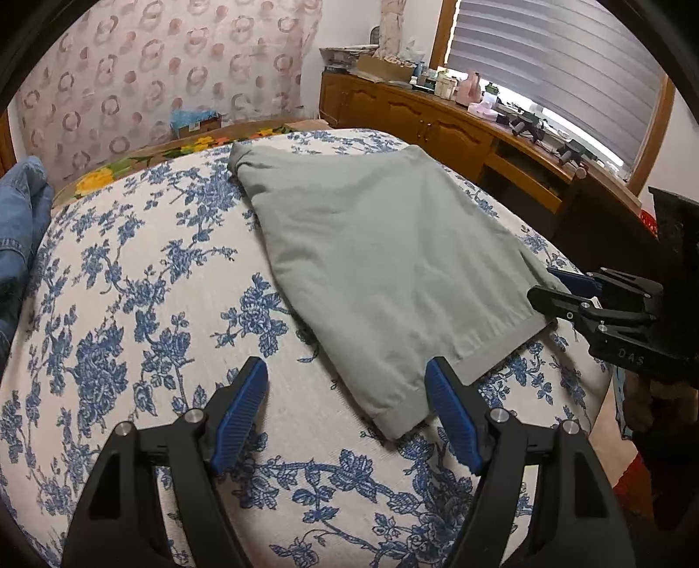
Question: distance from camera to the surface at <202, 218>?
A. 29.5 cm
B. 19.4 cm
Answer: B

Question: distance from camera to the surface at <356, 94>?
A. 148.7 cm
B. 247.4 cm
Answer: A

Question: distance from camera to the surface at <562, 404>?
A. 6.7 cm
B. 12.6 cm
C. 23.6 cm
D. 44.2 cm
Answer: B

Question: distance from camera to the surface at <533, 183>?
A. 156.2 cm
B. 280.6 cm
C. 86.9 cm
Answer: C

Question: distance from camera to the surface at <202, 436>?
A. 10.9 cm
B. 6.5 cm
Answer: B

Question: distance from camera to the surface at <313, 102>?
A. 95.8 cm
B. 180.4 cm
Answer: B

